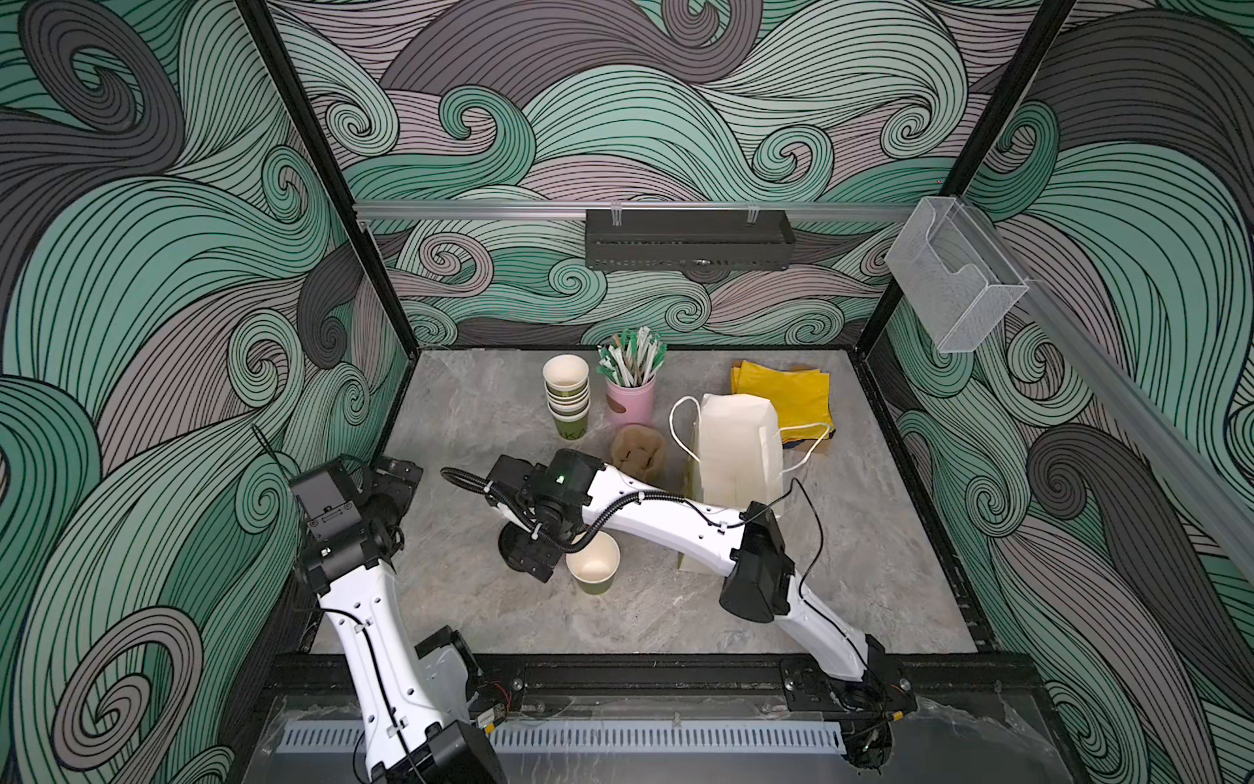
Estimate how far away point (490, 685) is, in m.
0.739
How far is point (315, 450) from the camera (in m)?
0.887
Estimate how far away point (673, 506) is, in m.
0.534
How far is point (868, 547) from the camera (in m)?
0.899
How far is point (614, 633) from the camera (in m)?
0.803
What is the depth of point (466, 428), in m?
1.076
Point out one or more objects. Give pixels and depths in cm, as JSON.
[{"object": "yellow napkin stack", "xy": [803, 400], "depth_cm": 106.6}, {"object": "pink cup holder", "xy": [624, 406], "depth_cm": 99.5}, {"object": "stack of green paper cups", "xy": [566, 377], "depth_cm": 96.8}]
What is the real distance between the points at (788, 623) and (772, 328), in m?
0.830
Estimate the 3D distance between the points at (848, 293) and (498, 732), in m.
1.142
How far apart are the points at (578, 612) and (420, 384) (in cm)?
66.9
